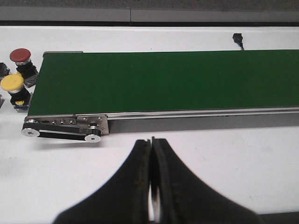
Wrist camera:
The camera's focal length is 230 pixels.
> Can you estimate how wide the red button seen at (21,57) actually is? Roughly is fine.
38 mm.
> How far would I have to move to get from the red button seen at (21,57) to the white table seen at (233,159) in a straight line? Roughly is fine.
445 mm.
